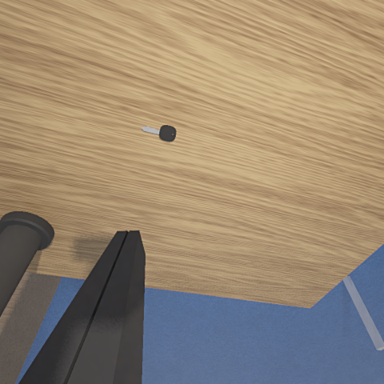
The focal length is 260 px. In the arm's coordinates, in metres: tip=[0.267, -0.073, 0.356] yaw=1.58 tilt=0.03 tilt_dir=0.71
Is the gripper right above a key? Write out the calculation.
Key: pixel (163, 132)
Going straight down, the gripper lands at: (173, 67)
Offset right in the picture ≈ -0.022 m
Offset up in the picture ≈ -0.084 m
Picture right, in the arm's axes = (cos(yaw), sin(yaw)) = (cos(1.58), sin(1.58)) = (-0.009, 1.000)
Picture up, in the arm's axes = (-sin(yaw), cos(yaw)) = (-1.000, -0.009)
Move = offset right × picture right + offset up × picture up = -0.022 × (-0.009, 1.000) + (-0.084) × (-1.000, -0.009) = (0.084, -0.021) m
Goal = tip + move = (0.267, -0.073) + (0.084, -0.021) = (0.351, -0.094) m
Distance to move = √(0.084² + (-0.021)²) = 0.087 m
Lined up (within 0.02 m)? 0.087 ≥ 0.02, so no
